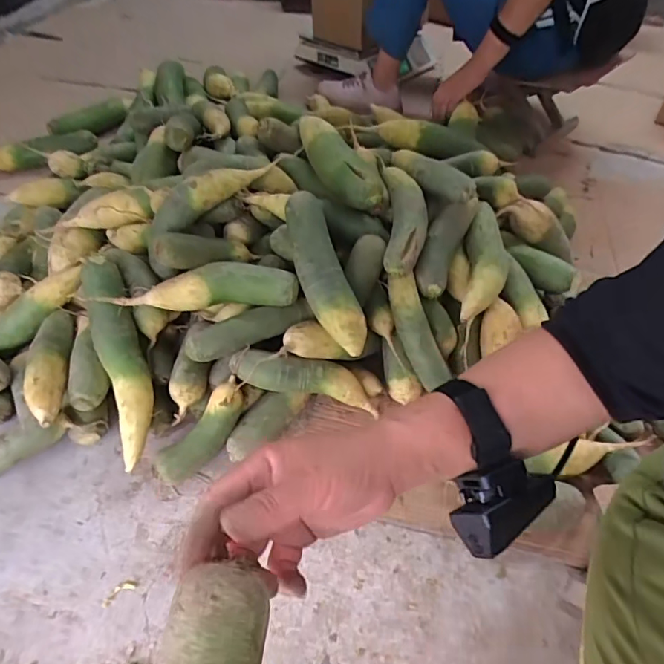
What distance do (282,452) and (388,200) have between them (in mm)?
631

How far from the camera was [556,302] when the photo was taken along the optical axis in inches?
35.02

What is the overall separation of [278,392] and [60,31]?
185.6 cm

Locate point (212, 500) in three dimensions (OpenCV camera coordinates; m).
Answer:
(-0.066, 0.093, 0.284)

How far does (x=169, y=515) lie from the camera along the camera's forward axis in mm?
696

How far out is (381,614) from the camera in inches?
24.33

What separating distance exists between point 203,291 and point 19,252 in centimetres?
47.5

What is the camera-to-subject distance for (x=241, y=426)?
2.437 feet

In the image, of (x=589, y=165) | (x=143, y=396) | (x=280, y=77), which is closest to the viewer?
(x=143, y=396)

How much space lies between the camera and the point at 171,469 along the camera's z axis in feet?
2.271

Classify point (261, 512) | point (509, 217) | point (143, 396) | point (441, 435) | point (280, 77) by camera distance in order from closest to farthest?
point (261, 512) → point (441, 435) → point (143, 396) → point (509, 217) → point (280, 77)

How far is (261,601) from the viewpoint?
236 mm

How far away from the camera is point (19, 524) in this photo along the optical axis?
67.7 cm

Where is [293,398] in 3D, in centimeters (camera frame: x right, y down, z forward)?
(-5.7, 9.8, 76.4)

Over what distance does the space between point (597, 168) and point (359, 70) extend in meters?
0.704

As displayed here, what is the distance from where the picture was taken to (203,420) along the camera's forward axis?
71.2cm

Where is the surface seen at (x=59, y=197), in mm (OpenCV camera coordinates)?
(-517, -254, 978)

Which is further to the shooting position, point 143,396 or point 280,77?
point 280,77

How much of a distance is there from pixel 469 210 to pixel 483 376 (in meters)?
0.524

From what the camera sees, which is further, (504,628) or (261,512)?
(504,628)

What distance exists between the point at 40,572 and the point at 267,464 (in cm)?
52.0

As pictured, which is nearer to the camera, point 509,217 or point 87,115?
point 509,217

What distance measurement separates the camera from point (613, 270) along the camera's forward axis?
1.178 metres
